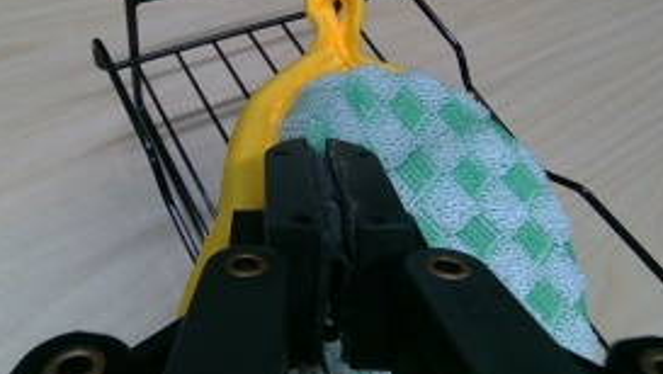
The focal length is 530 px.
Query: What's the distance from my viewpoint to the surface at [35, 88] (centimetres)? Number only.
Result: 22.9
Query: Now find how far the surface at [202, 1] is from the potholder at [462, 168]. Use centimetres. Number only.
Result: 19.7
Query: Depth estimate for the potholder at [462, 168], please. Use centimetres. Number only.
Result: 14.9
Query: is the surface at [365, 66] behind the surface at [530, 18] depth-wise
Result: No
